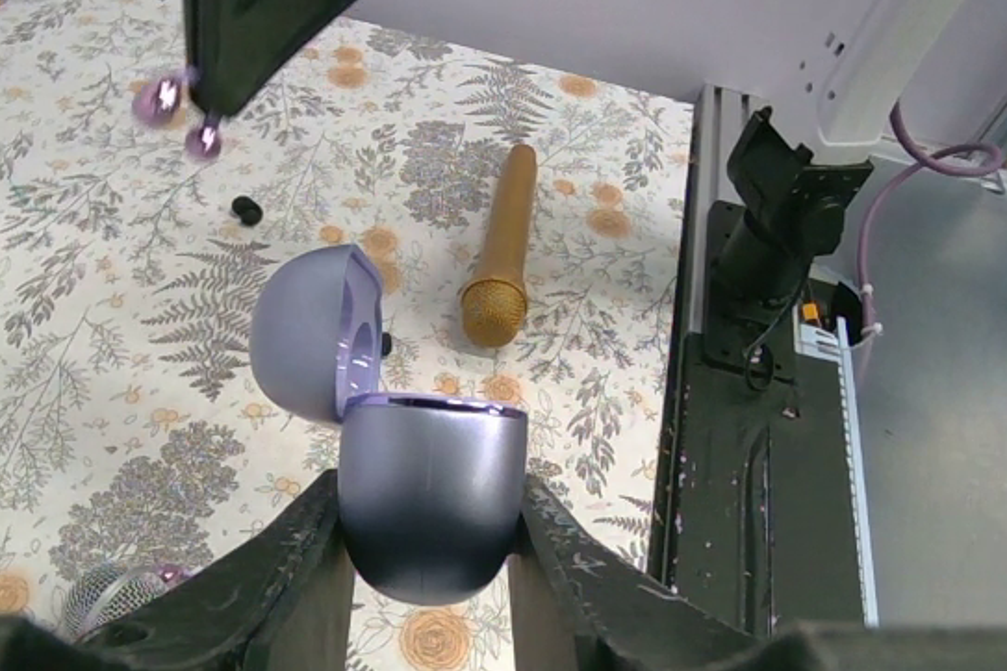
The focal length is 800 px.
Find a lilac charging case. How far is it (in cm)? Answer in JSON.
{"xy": [429, 445], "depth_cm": 10.6}
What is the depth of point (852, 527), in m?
0.525
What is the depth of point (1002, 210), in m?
0.777
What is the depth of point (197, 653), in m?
0.068
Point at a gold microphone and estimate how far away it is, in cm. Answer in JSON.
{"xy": [494, 290], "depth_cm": 56.2}
